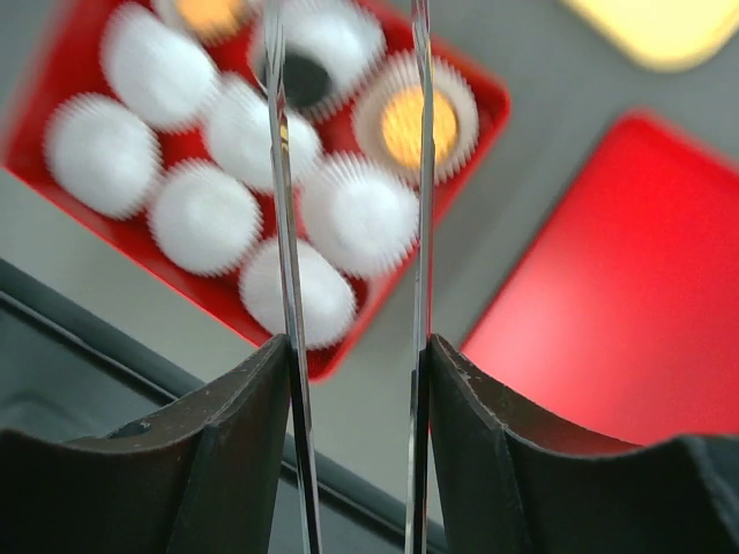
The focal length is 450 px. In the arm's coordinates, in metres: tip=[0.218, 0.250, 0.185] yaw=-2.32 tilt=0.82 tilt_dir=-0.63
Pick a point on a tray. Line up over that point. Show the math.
Tray: pixel (67, 72)
Where the gripper would land: (392, 294)
Offset right in the picture ≈ -0.201 m
Offset up in the picture ≈ 0.142 m
Picture right, in the arm's axes = (cos(yaw), sin(yaw)) = (cos(-2.32), sin(-2.32)) = (-0.681, -0.732)
Picture up, in the arm's axes = (-sin(yaw), cos(yaw)) = (0.732, -0.681)
Move = offset right * picture right + offset up * picture up = -0.201 * (-0.681, -0.732) + 0.142 * (0.732, -0.681) = (0.241, 0.050) m
Goal = tip + move = (0.218, 0.250) + (0.241, 0.050) = (0.459, 0.300) m
Distance to move = sqrt(0.241^2 + 0.050^2) = 0.246 m
Already lined up (within 0.02 m)? 0.246 >= 0.02, so no
